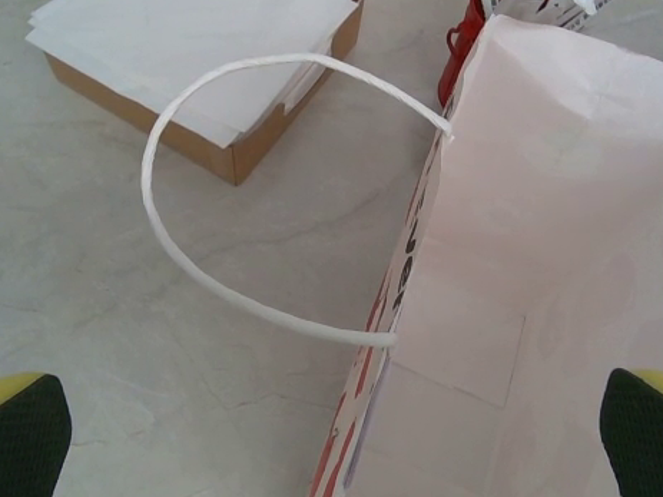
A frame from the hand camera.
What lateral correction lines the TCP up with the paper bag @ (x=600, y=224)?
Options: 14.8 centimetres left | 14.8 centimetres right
14.8 centimetres right
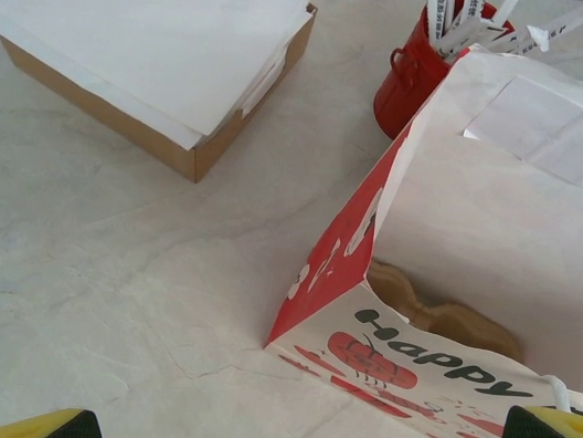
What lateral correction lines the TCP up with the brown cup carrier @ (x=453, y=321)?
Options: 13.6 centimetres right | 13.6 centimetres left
13.6 centimetres right
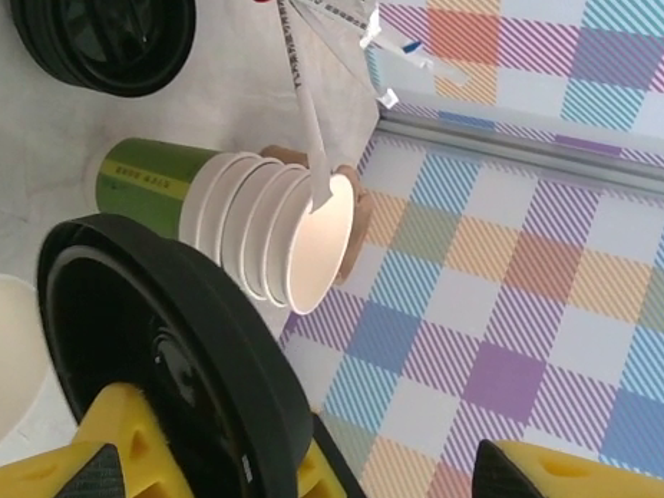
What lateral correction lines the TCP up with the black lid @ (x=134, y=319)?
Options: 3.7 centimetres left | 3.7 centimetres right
3.7 centimetres left
